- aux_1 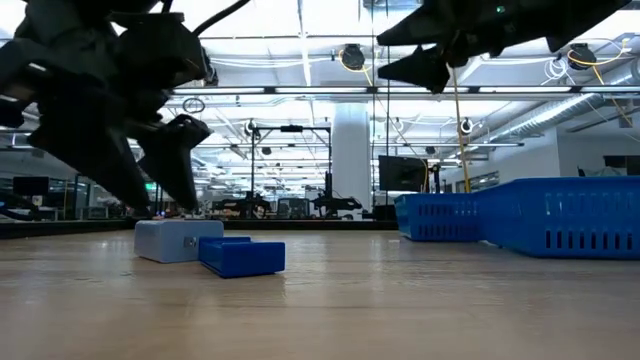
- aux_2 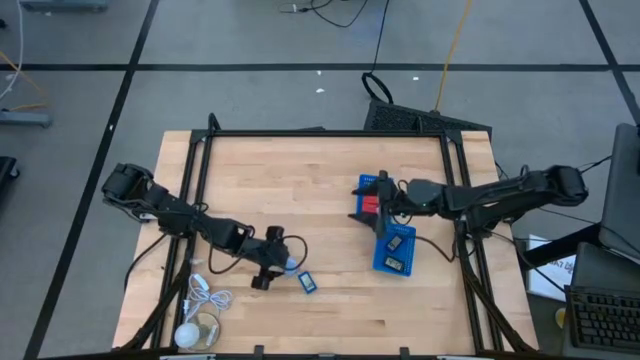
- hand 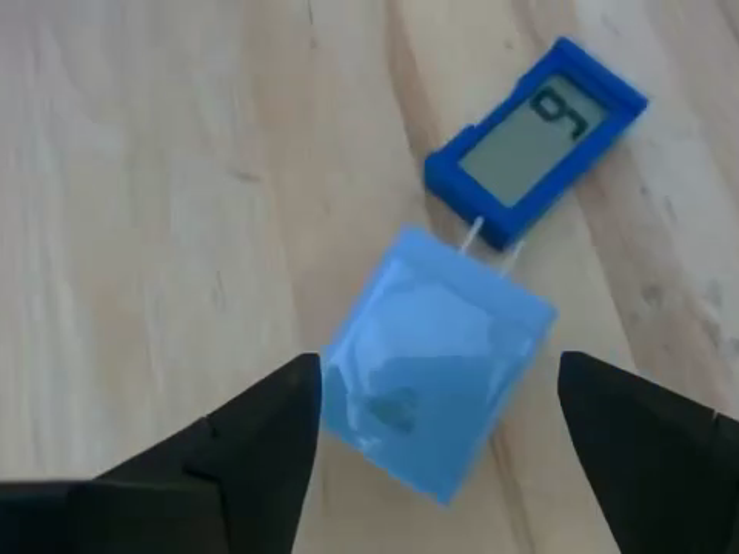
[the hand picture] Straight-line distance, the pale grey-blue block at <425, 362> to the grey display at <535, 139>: 7.8 cm.
